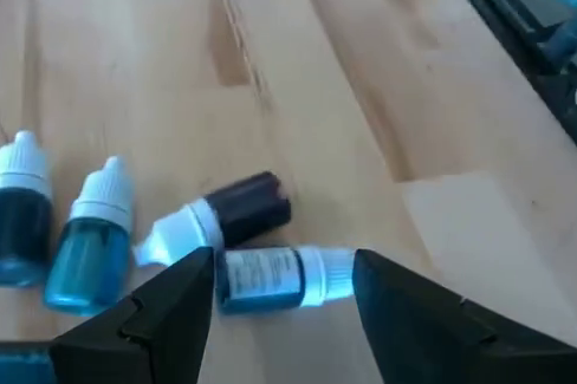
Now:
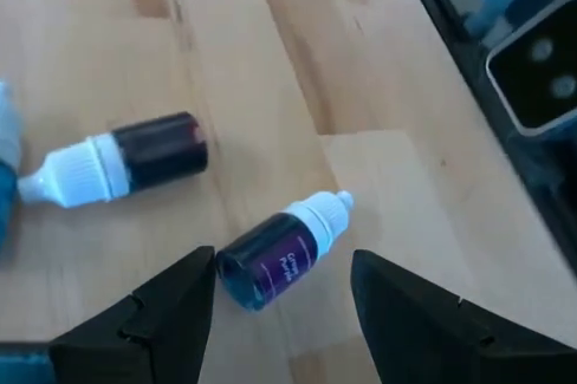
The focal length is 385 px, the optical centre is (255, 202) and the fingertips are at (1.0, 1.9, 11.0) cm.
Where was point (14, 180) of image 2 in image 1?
[129, 243]
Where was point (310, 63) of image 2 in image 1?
[383, 111]
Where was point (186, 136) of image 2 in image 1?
[270, 194]
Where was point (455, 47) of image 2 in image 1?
[539, 81]
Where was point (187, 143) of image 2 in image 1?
[271, 200]
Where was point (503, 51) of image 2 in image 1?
out of view
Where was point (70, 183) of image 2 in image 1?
[174, 245]
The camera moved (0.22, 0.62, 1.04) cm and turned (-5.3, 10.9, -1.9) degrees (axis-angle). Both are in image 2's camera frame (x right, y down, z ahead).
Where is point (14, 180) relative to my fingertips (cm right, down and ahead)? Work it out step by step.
In image 1: (129, 243)
Lens distortion: small
With the camera's turn undone = (129, 243) rotated by (5.3, -10.9, 1.9) degrees = (41, 203)
Shift in x = 41 - 14 = 27 px
Pixels from centre = 41 - 255 = -214 px
Depth = (focal length * move right - pixels from centre * move ahead) / shift = (385 * 0.22 - (-214) * 1.04) / 27 = (84.7 - (-222.56)) / 27 = 307.26 / 27 = 11.4 cm
Right of the camera = (x - centre x) * depth / focal length = (14 - 255) * 11.4 / 385 = -7.1 cm
Down from the camera = (y - centre y) * depth / focal length = (180 - 202) * 11.4 / 385 = -0.7 cm
From the fingertips = (right, down, depth) - fingertips = (-7.1, -0.7, 11.4) - (1.0, 1.9, 11.0) = (-8.1, -2.6, 0.4) cm
Between the fingers? no
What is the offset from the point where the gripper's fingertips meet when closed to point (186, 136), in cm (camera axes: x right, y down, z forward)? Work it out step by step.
In image 1: (270, 194)
Lens distortion: small
With the camera's turn undone = (270, 194) rotated by (5.3, -10.9, 1.9) degrees = (197, 157)
Shift in y = 157 - 136 = 21 px
Pixels from centre = 157 - 202 = -45 px
Depth = (focal length * move down - pixels from centre * move ahead) / shift = (385 * 0.62 - (-45) * 1.04) / 21 = (238.7 - (-46.8)) / 21 = 285.5 / 21 = 13.6 cm
Right of the camera = (x - centre x) * depth / focal length = (186 - 255) * 13.6 / 385 = -2.4 cm
Down from the camera = (y - centre y) * depth / focal length = (136 - 202) * 13.6 / 385 = -2.3 cm
From the fingertips = (right, down, depth) - fingertips = (-2.4, -2.3, 13.6) - (1.0, 1.9, 11.0) = (-3.4, -4.2, 2.6) cm
Between the fingers? no
